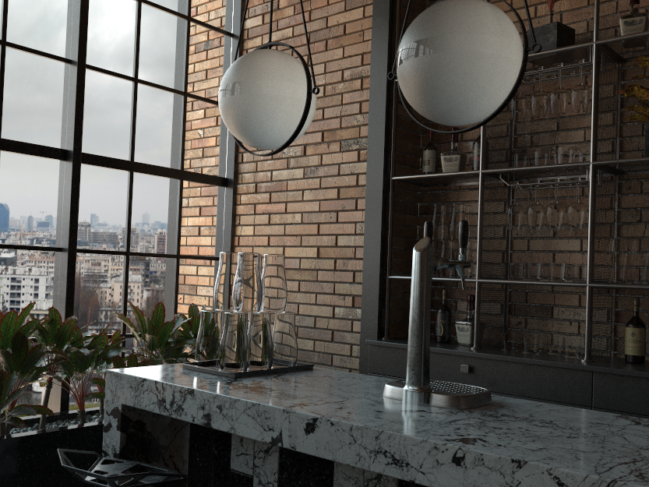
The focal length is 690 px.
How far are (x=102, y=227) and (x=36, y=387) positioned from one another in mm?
984

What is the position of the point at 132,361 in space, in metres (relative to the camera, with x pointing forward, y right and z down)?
(3.72, -1.05, 0.65)

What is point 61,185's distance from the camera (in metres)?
3.87

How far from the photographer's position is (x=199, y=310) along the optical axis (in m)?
4.26

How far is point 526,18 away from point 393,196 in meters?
1.23

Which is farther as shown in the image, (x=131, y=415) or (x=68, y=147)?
(x=68, y=147)

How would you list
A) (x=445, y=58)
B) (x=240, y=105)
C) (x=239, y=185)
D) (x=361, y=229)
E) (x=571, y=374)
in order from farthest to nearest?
1. (x=239, y=185)
2. (x=361, y=229)
3. (x=571, y=374)
4. (x=240, y=105)
5. (x=445, y=58)

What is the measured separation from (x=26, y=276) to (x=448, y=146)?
8.34 ft

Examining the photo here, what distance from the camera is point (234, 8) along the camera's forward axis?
192 inches

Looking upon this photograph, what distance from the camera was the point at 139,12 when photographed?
14.0 feet

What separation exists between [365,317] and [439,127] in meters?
1.25

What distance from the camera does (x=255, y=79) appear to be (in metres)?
2.23

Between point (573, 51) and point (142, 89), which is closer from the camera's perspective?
point (573, 51)

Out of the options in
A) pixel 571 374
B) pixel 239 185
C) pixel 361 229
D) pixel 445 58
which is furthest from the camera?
pixel 239 185

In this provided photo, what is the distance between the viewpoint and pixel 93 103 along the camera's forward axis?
13.2 feet

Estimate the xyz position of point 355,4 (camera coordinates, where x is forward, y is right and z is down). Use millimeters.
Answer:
(4212, 187, -1445)

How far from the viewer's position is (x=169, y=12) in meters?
4.44

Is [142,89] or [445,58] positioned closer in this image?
[445,58]

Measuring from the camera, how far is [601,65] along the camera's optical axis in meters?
3.35

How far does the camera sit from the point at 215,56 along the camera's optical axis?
4756mm

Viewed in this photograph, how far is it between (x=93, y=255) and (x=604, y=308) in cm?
280

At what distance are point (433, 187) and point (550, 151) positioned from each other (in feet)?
2.42

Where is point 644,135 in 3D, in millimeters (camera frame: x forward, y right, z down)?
(3526, 1596, -540)
